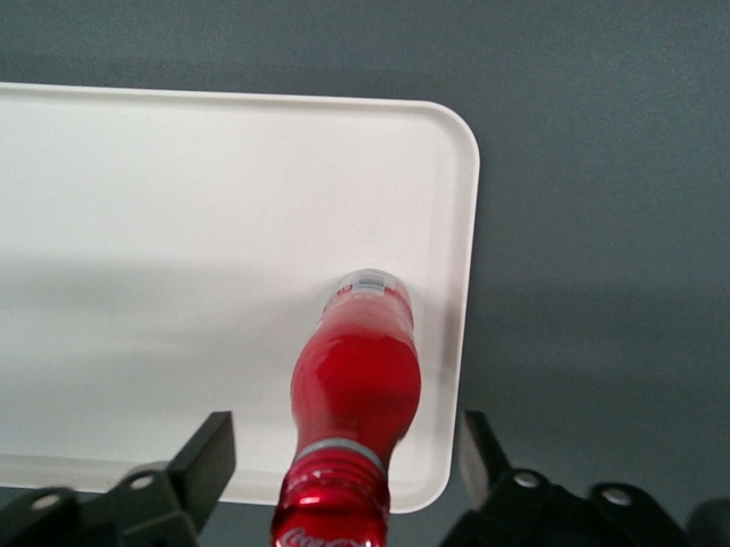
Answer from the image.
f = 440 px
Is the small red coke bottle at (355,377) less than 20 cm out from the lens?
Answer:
yes
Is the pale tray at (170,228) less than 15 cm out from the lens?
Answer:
no
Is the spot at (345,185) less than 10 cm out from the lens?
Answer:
no
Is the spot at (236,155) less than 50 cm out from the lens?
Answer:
yes
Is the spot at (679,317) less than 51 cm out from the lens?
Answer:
yes
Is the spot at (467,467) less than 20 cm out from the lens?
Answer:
yes
